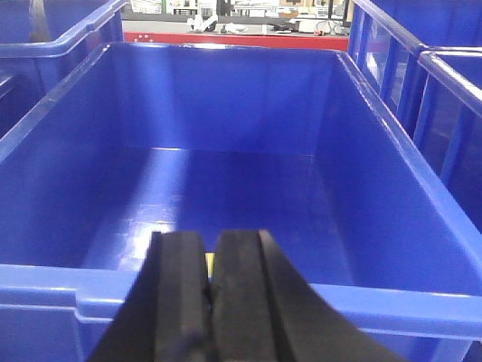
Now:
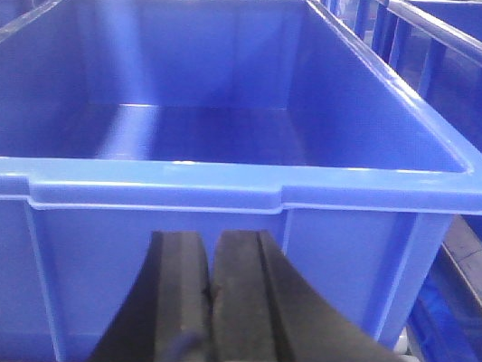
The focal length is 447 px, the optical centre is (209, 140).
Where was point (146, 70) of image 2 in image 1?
[177, 116]
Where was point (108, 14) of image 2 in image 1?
[143, 65]
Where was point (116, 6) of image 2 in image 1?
[150, 57]
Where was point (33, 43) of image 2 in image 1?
[73, 106]
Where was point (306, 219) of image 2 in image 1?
hidden
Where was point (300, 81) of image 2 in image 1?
[329, 134]
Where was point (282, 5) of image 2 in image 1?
[311, 58]
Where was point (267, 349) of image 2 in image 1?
on the gripper
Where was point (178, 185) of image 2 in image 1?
hidden
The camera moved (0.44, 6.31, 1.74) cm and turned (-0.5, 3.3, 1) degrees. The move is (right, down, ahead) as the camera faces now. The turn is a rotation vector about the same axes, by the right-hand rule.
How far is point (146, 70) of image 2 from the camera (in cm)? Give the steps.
Match in image 1: (177, 116)
Lens distortion: small
With the camera's turn undone = (177, 116) rotated by (0.5, -3.3, -1) degrees = (151, 113)
Disparity in y = 113 - 70 = 43 px
Pixels from centre = 113 - 140 = -27 px
Depth = (focal length * move down - pixels from centre * move ahead) / disparity = (447 * 6.31 - (-27) * 1.74) / 43 = (2820.57 - (-46.98)) / 43 = 2867.55 / 43 = 66.7 cm
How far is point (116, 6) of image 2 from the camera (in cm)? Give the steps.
Match in image 1: (150, 57)
Lens distortion: small
With the camera's turn undone = (150, 57) rotated by (0.5, -3.3, -1) degrees = (122, 53)
Disparity in y = 53 - 6 = 47 px
Pixels from centre = 53 - 140 = -87 px
Depth = (focal length * move down - pixels from centre * move ahead) / disparity = (447 * 6.31 - (-87) * 1.74) / 47 = (2820.57 - (-151.38)) / 47 = 2971.95 / 47 = 63.2 cm
